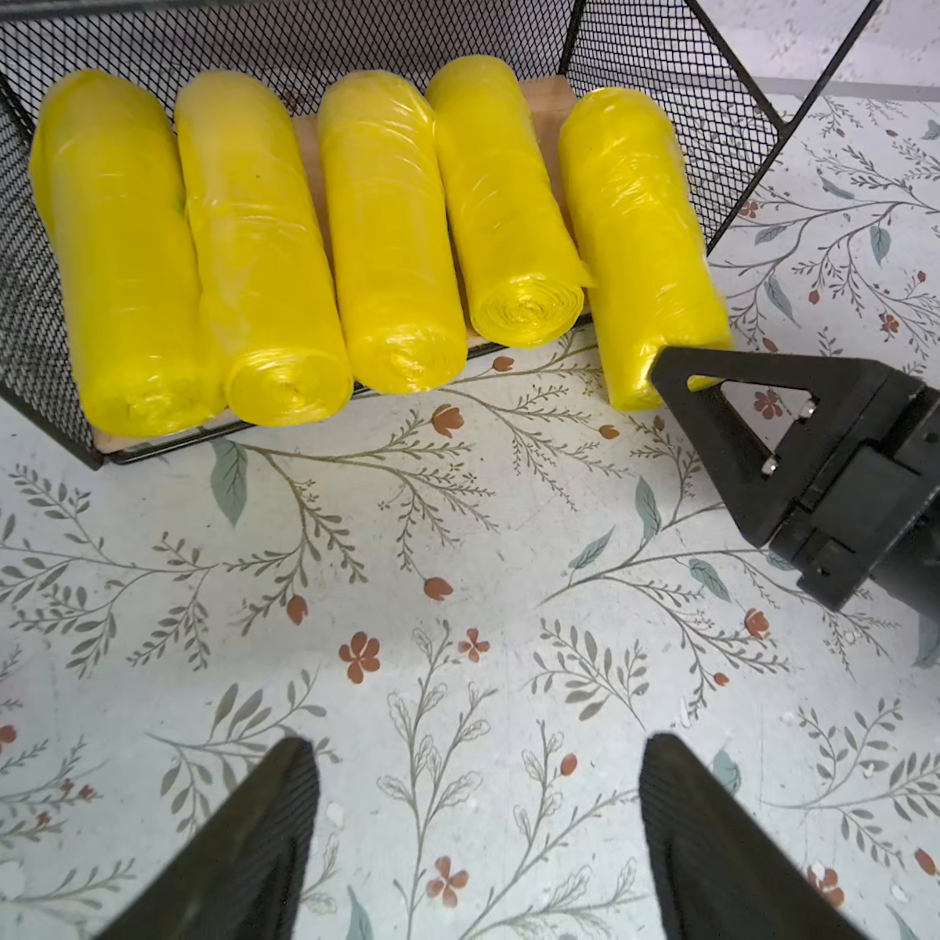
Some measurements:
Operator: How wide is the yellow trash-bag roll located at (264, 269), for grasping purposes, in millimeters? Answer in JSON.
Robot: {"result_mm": 44}
